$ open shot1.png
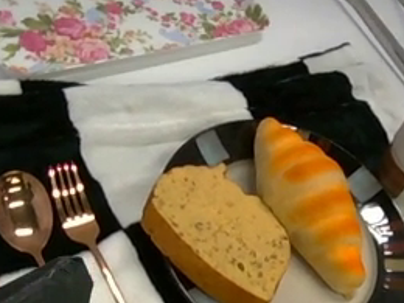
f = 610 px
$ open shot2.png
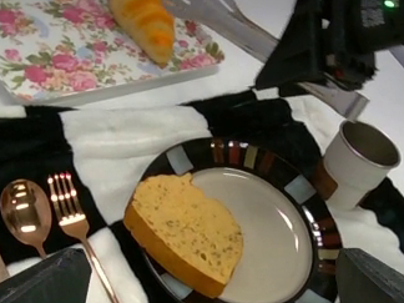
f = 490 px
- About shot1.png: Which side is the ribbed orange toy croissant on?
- right
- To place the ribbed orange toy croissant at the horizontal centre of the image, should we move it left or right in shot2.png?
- right
